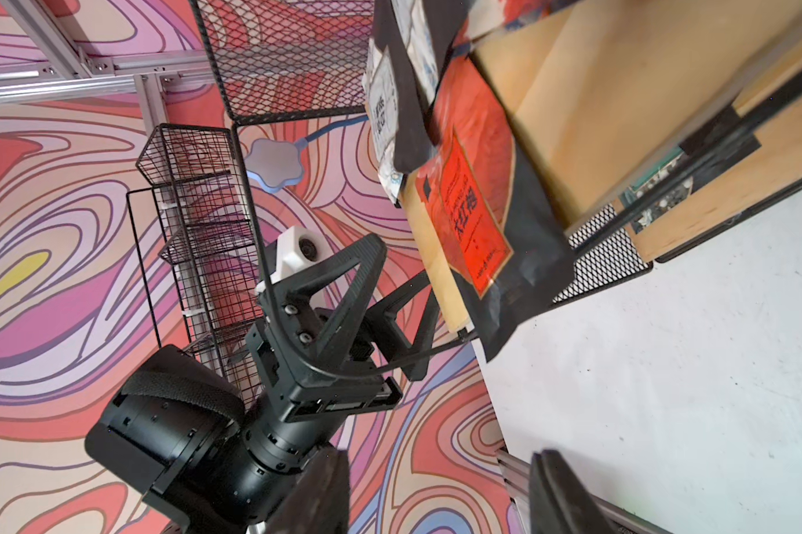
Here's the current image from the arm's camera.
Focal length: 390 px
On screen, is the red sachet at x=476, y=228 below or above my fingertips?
In the image, the red sachet at x=476, y=228 is above the fingertips.
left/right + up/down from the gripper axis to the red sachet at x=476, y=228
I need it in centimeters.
The gripper should go 0.9 centimeters right and 2.8 centimeters up.
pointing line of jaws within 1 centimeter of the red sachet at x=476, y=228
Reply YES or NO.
NO
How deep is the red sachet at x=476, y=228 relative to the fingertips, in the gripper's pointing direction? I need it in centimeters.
About 7.6 centimeters, forward only.
